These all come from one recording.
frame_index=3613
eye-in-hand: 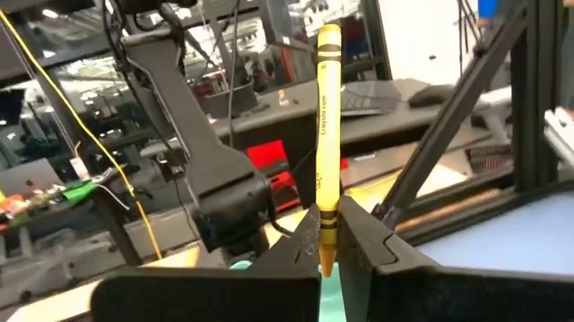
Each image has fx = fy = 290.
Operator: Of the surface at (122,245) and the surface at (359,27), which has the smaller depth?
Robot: The surface at (122,245).
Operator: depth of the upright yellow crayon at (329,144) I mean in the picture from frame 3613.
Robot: 0.10 meters.
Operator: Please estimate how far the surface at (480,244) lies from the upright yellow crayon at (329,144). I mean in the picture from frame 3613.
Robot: 0.30 meters.
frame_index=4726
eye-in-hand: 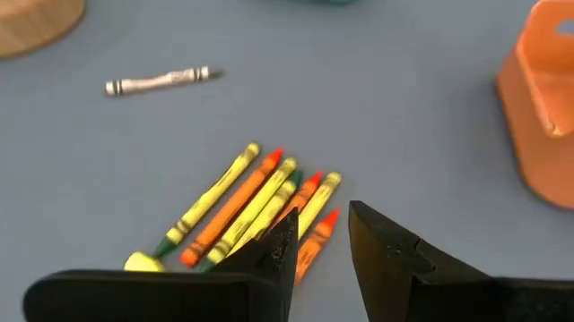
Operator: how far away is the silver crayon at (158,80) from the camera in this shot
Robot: 0.23 meters.
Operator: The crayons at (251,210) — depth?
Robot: 0.17 meters.
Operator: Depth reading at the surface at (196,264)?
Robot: 0.16 meters.
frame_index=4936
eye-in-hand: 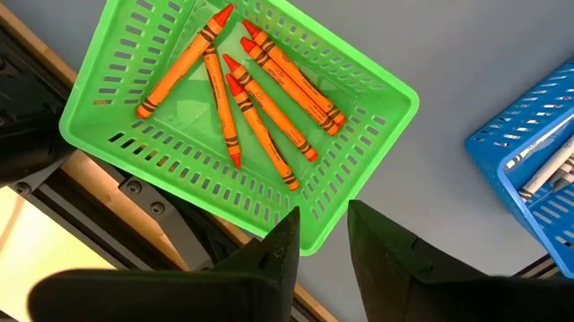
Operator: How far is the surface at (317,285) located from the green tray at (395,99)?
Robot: 0.18 meters.
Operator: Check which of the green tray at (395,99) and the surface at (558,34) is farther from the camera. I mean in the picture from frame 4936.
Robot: The surface at (558,34).
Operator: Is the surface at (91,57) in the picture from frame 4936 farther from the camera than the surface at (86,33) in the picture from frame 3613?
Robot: No.
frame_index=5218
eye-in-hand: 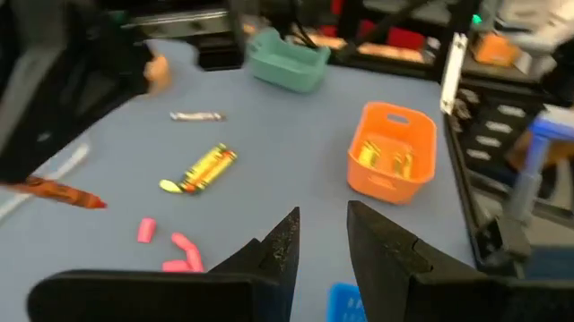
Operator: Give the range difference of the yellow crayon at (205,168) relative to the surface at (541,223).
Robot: -0.62 meters.
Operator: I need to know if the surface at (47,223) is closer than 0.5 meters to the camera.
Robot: Yes.
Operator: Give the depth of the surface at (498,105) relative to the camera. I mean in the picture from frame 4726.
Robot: 0.23 meters.
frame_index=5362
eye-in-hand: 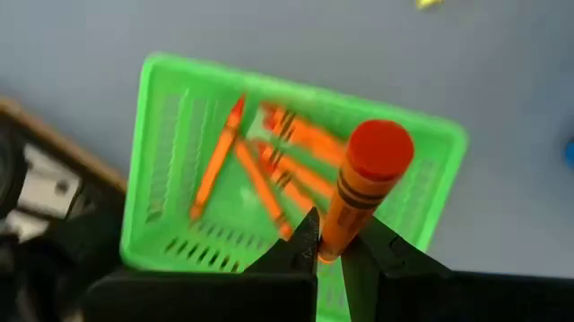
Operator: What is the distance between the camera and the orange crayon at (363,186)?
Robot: 0.05 meters.
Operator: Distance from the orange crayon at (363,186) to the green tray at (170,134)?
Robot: 0.14 meters.
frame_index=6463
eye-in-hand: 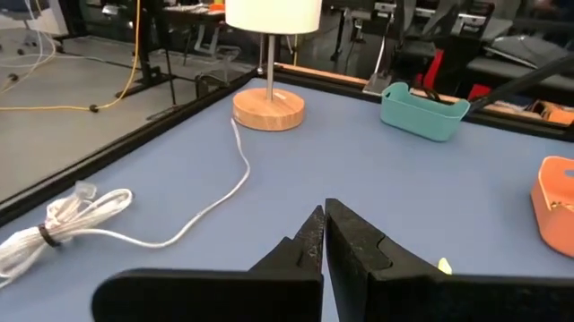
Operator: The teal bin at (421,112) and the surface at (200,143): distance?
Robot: 0.41 meters.
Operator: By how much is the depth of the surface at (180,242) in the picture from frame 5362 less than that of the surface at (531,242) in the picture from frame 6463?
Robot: 0.17 meters.
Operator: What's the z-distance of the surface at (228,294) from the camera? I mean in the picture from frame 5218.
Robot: 0.04 meters.
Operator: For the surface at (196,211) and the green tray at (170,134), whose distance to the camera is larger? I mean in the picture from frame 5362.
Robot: The surface at (196,211).
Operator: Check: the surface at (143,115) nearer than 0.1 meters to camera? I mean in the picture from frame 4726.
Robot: No.
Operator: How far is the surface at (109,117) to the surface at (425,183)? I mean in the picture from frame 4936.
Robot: 0.23 meters.
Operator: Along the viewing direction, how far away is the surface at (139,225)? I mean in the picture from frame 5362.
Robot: 0.16 meters.
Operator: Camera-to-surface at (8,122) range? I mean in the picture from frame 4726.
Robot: 0.21 meters.
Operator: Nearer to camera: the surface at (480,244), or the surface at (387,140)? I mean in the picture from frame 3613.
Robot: The surface at (480,244).
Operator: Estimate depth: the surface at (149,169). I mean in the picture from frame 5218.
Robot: 0.40 meters.
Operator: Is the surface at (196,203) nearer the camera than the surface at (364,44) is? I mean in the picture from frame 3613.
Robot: Yes.
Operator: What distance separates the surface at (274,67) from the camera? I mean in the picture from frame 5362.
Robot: 0.19 meters.
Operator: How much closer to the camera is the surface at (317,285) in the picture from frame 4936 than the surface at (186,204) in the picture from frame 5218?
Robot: 0.10 meters.
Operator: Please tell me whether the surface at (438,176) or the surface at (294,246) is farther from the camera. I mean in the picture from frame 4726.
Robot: The surface at (438,176).
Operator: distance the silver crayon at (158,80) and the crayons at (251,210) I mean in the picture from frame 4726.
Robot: 0.14 meters.
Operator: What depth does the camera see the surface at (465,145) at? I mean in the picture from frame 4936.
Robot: 0.22 meters.
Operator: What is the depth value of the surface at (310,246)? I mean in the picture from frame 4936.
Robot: 0.18 meters.
